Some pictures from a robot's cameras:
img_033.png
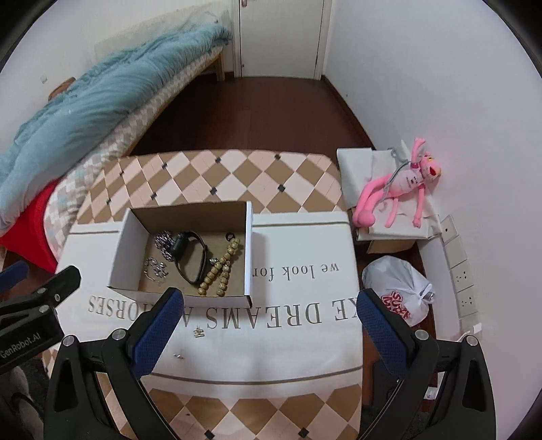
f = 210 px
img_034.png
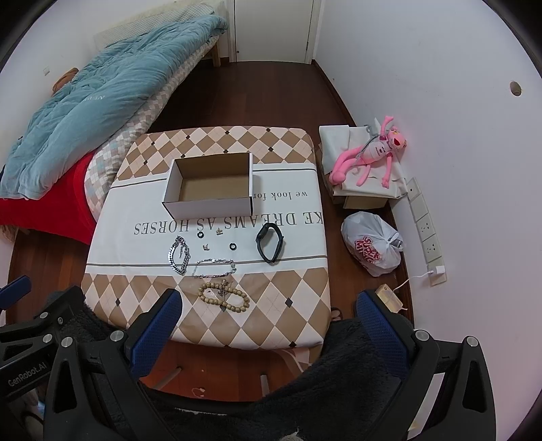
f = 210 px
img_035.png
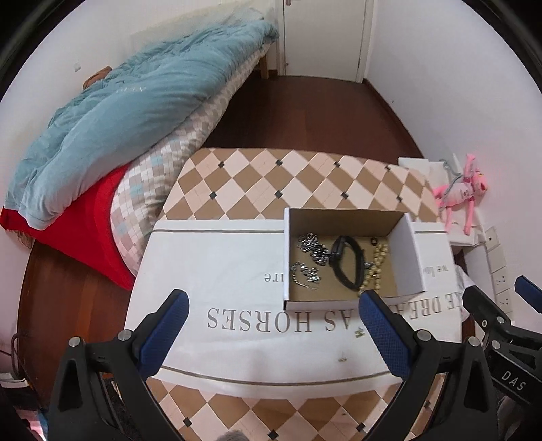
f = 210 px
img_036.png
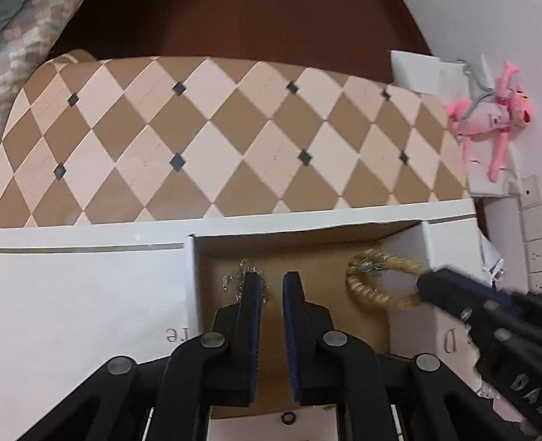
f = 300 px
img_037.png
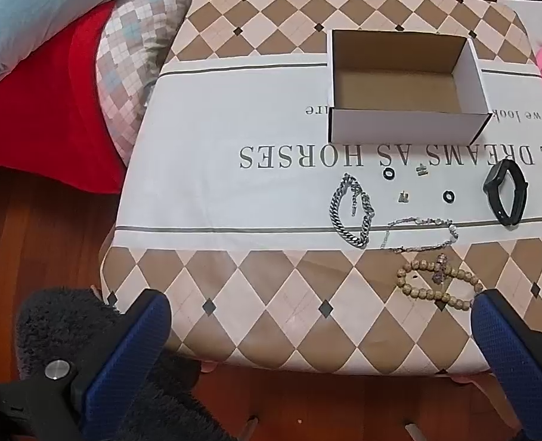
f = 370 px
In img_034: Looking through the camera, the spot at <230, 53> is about 170 cm away.
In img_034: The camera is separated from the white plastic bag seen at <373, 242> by 72 cm.
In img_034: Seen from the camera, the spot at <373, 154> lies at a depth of 82 cm.
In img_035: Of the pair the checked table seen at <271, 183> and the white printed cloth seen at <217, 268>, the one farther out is the checked table.
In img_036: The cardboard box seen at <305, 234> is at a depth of 21 cm.
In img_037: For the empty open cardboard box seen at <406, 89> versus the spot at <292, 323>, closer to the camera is the spot at <292, 323>.
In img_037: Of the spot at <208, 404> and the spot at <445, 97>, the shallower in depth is the spot at <445, 97>.
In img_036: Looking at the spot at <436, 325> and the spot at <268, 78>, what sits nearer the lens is the spot at <436, 325>.
